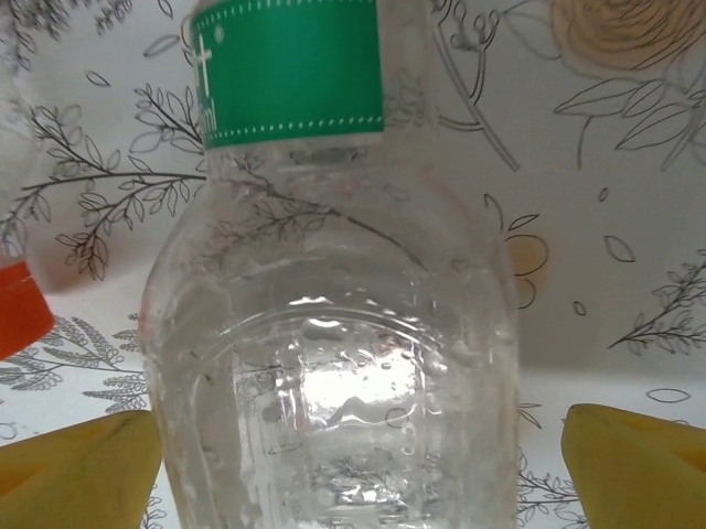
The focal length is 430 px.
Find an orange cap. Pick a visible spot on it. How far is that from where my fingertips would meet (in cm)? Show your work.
Where the fingertips would meet: at (361, 428), depth ≈ 9.3 cm
Orange cap: at (21, 309), depth ≈ 9.0 cm
Ahead = object depth - fingertip depth = 9.0 - 9.3 = -0.3 cm
Right of the fingertips ≈ -7.2 cm
Down from the fingertips ≈ -2.6 cm
Total distance = √(ahead² + right² + down²) = √((-0.3)² + (-7.2)² + (-2.6)²) = 7.7 cm
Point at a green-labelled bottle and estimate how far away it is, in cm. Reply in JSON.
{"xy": [320, 331], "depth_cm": 10.1}
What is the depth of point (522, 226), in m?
0.11
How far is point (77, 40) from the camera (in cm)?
10.0
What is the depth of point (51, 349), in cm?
12.1
